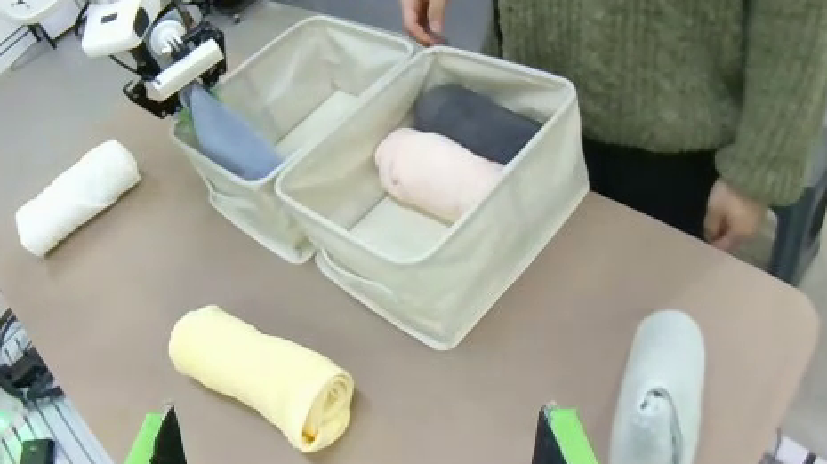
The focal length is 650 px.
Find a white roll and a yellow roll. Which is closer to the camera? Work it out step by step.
White roll: at (105, 173), depth ≈ 95.1 cm
Yellow roll: at (303, 393), depth ≈ 57.4 cm
Comparison: 57.4 < 95.1
Answer: yellow roll
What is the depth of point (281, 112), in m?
0.928
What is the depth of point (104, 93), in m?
3.103
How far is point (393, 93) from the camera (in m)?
0.744
